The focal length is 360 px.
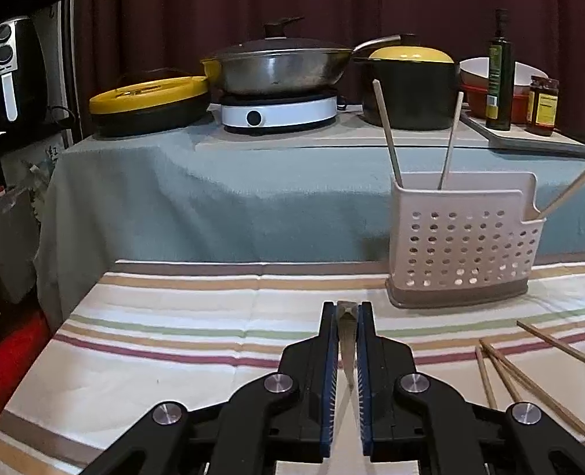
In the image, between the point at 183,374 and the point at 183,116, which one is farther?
the point at 183,116

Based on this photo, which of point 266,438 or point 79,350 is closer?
point 266,438

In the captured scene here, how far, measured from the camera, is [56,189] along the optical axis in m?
0.645

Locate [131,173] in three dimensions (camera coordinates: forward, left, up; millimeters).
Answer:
(627, 311, 117)

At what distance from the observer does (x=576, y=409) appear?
0.222m

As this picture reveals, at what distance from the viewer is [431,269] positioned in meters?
0.373

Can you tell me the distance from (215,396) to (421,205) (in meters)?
0.274

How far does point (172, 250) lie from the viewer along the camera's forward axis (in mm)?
665

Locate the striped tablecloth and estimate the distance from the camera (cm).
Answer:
[162,362], 35.2 cm

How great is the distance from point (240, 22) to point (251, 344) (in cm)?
96.3

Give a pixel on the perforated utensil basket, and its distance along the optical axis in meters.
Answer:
[463,240], 0.353 meters

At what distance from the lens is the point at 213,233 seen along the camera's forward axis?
2.090 ft

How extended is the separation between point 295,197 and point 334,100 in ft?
0.850

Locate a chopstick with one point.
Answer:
[348, 344]

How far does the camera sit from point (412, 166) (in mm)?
582

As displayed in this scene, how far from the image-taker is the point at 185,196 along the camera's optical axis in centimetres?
62.1

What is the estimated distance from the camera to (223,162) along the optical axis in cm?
62.2

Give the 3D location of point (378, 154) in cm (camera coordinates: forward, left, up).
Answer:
(60.7, -15.0, 14.7)

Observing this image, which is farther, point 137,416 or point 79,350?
point 79,350

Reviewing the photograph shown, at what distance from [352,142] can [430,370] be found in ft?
1.446
